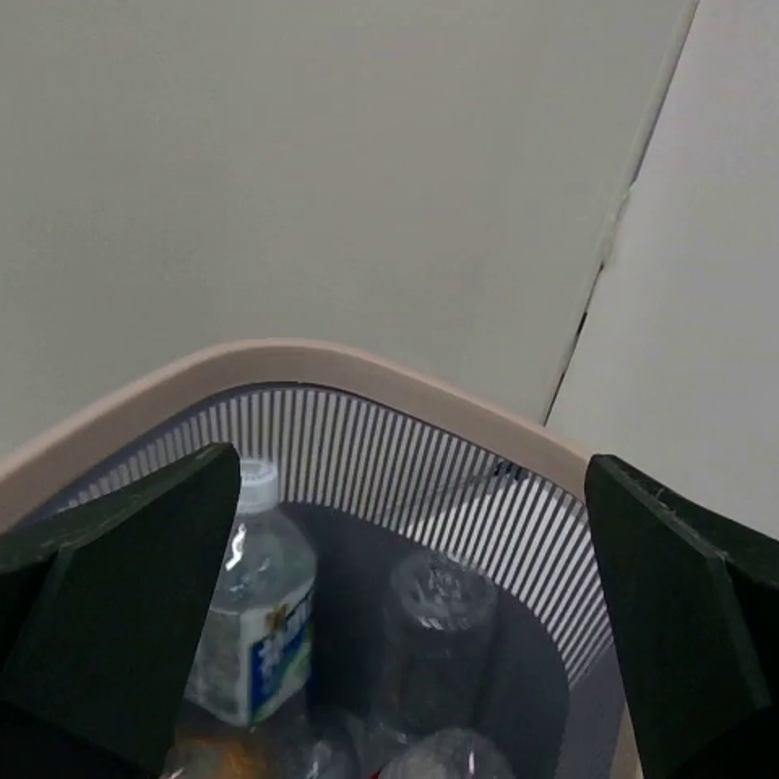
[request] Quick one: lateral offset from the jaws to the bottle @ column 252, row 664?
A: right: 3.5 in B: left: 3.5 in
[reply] B
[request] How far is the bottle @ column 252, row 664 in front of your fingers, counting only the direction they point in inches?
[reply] 0.8 in.
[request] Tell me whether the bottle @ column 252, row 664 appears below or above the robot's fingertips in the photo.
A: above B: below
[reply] B
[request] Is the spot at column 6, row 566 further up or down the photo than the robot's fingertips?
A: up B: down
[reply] B
